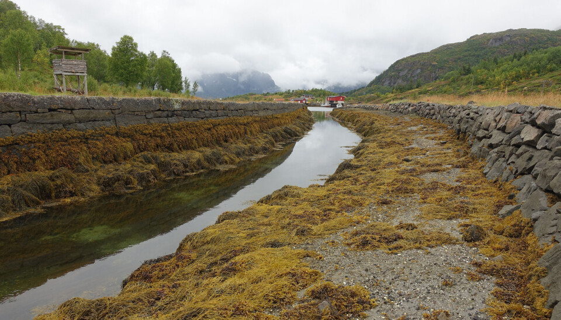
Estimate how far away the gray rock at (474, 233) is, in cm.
480.9
